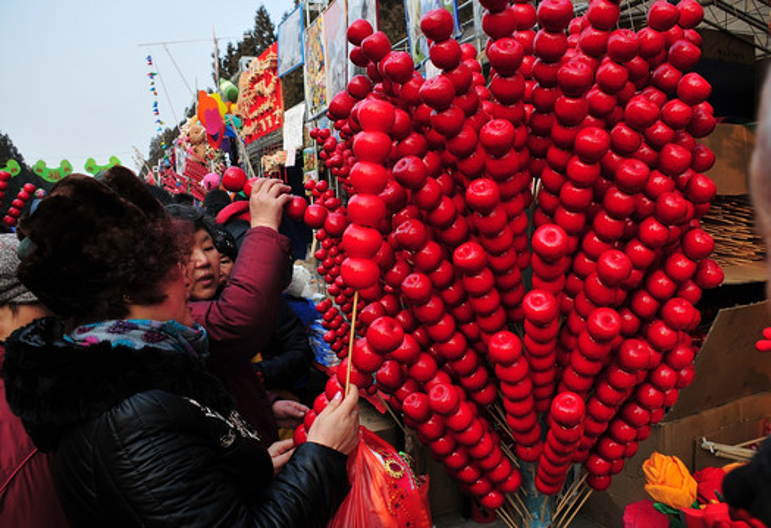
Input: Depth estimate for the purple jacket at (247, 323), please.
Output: roughly 104.9 cm
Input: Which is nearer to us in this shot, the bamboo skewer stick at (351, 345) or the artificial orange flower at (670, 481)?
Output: the bamboo skewer stick
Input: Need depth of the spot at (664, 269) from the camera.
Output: roughly 75.0 cm
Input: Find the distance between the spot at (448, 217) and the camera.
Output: roughly 72.1 cm
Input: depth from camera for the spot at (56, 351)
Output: roughly 75.9 cm
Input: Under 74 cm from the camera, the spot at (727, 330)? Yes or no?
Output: no
